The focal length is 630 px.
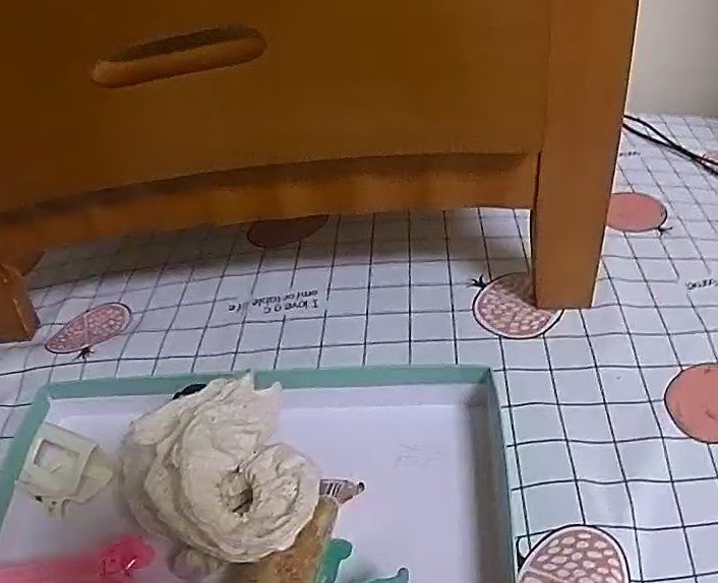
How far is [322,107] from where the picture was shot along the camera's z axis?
33.1 cm

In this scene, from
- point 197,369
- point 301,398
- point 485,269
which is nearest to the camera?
point 301,398

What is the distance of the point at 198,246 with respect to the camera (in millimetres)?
529

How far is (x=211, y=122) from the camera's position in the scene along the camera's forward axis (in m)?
0.339

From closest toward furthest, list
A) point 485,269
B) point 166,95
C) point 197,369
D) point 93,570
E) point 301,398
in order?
point 93,570
point 166,95
point 301,398
point 197,369
point 485,269

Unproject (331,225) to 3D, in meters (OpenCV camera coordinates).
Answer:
(-0.024, -0.055, 0.528)

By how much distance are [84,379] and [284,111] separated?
0.760 ft

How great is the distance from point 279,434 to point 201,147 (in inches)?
6.80

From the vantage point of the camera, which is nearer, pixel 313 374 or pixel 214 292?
pixel 313 374

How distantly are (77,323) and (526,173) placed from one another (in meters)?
0.355

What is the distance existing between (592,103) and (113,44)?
0.261 metres

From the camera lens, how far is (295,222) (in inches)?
21.19

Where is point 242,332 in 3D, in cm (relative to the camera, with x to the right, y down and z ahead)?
(-8.2, 2.7, 43.6)

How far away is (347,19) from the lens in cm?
29.8

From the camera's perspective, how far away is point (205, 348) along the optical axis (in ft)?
1.405

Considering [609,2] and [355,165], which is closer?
[609,2]

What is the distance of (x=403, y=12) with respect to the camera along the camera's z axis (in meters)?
0.294

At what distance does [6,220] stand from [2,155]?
0.194 ft

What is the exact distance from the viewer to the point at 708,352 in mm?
372

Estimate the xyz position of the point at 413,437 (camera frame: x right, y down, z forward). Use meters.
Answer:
(0.030, 0.082, 0.345)

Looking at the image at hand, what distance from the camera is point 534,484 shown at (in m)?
0.310

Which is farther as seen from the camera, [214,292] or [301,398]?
[214,292]
